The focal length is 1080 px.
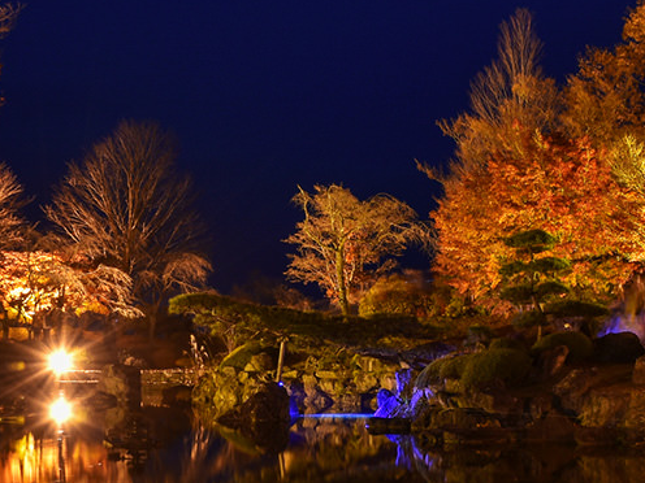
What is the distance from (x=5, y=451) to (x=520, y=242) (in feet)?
40.9

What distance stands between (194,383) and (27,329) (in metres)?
10.6

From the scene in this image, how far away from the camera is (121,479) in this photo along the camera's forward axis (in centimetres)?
1531

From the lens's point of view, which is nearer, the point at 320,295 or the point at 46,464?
the point at 46,464

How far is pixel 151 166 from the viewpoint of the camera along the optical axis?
144ft

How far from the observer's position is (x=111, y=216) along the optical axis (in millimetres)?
43489

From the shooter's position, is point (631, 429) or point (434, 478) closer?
point (434, 478)

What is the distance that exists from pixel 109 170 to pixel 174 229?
3437mm

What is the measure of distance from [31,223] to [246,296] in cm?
1025

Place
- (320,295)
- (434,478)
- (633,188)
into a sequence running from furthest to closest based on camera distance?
(320,295)
(633,188)
(434,478)

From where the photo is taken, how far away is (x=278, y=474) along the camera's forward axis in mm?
16226

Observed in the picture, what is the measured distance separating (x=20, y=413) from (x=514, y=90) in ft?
71.0

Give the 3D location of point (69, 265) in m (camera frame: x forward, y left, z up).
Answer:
(39.57, 8.93, -0.86)

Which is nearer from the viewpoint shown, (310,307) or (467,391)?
(467,391)

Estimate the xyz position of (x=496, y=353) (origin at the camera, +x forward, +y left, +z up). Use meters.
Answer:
(22.05, -3.61, -2.33)

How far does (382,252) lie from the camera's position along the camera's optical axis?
40.5 meters

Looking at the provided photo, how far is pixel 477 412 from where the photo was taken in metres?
20.8

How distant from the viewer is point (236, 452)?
18990 mm

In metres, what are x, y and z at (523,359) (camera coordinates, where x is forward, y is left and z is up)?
(22.33, -4.24, -2.48)

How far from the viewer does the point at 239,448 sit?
19616 millimetres

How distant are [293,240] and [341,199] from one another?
2857 mm

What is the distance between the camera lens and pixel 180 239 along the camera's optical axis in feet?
148

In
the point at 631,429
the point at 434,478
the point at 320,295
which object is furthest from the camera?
the point at 320,295
